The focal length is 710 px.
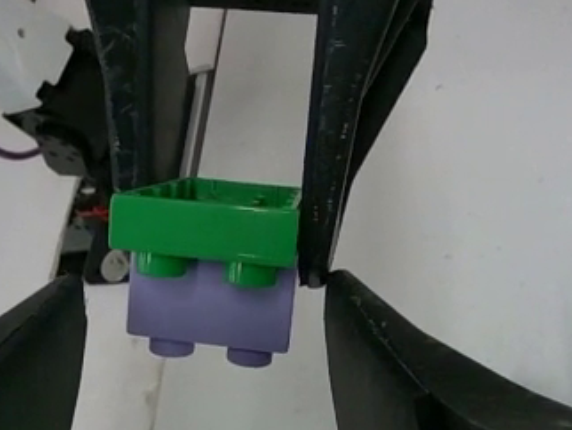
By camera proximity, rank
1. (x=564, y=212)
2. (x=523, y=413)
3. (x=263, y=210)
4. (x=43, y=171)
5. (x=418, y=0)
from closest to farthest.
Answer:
(x=523, y=413)
(x=263, y=210)
(x=418, y=0)
(x=564, y=212)
(x=43, y=171)

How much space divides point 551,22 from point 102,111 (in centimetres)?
31.5

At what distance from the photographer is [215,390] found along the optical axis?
0.467 meters

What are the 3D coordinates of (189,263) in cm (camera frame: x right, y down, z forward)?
(-1.8, 0.9, 12.8)

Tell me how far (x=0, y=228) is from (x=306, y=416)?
0.366m

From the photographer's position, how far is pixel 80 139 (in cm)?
47.0

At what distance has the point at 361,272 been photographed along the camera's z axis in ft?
1.520

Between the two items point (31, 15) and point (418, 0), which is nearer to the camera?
point (418, 0)

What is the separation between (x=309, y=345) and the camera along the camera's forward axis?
0.454 metres

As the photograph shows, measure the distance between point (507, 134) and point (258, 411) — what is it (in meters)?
0.239

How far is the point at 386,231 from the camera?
18.52 inches

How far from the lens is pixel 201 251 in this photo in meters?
0.118

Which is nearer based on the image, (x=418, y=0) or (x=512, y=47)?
(x=418, y=0)

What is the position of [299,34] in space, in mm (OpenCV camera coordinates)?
(10, -154, 597)

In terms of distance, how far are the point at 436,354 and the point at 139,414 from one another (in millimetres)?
418

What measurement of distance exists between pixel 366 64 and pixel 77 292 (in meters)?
0.072

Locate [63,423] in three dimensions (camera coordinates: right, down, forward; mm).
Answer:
(-41, 39, 127)

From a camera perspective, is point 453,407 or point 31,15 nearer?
point 453,407

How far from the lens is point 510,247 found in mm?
429

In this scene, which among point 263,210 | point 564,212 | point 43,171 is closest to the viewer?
point 263,210

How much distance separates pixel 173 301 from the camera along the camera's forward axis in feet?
0.428

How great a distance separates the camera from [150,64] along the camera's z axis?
0.138 m

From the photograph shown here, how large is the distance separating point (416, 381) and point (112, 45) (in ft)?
0.285
